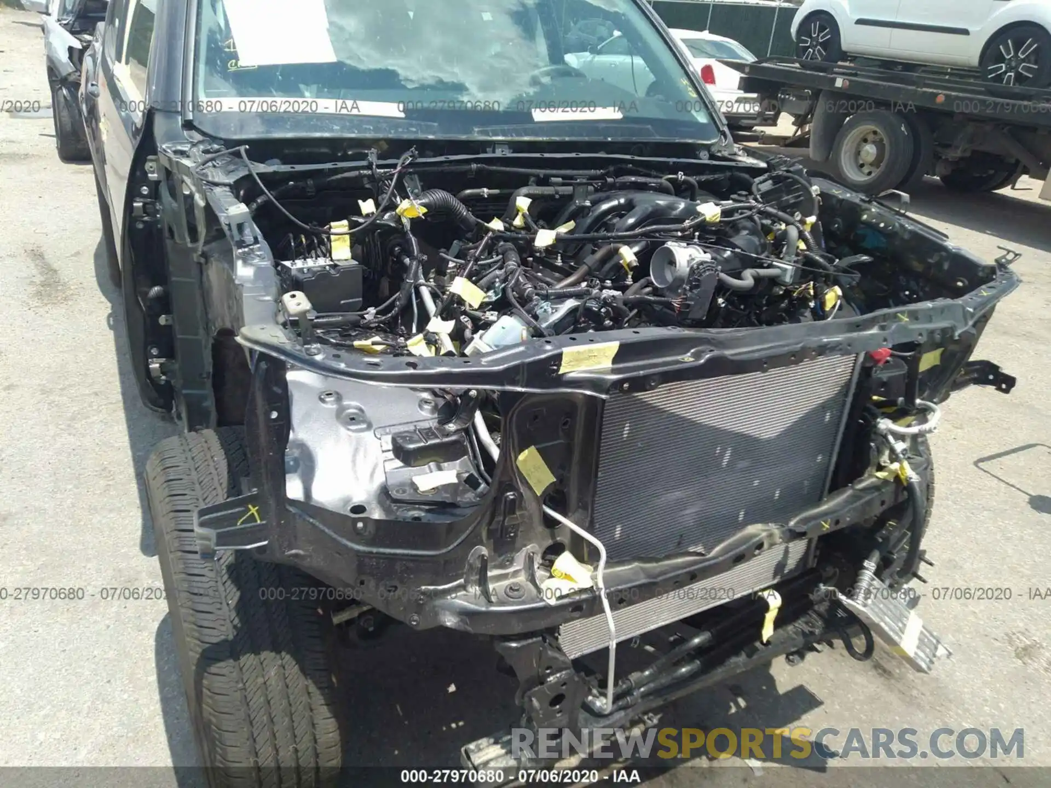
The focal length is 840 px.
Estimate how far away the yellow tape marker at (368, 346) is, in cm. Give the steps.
Edge pixels: (355, 348), (385, 342)
Actual span across the view ≈ 8.2 cm
Span in the image = √((385 - 355)² + (348 - 342)²) = 31 px
Depth = focal length · actual span / span in the image = 840 · 8.2 / 31 = 222.2 cm
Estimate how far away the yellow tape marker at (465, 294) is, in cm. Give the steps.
Edge pixels: (452, 281), (481, 303)
Actual span across the view ≈ 9.9 cm
Span in the image = √((481 - 452)² + (303 - 281)²) = 36 px
Depth = focal length · actual span / span in the image = 840 · 9.9 / 36 = 231.0 cm
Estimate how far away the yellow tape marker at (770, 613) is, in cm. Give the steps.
Edge pixels: (765, 590), (768, 643)
Actual span across the view ≈ 13.8 cm
Span in the image = √((768 - 765)² + (643 - 590)²) = 53 px
Depth = focal length · actual span / span in the image = 840 · 13.8 / 53 = 218.7 cm
